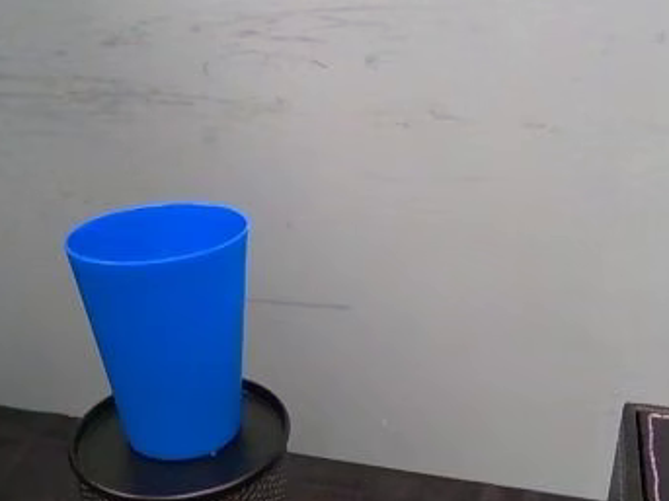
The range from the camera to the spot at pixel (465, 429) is 75.0 cm.
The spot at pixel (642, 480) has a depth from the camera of 26.0 cm.
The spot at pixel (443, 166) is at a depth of 66.0 cm.
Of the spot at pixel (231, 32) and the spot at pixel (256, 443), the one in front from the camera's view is the spot at pixel (256, 443).
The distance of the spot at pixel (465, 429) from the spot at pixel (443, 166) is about 26.5 cm.
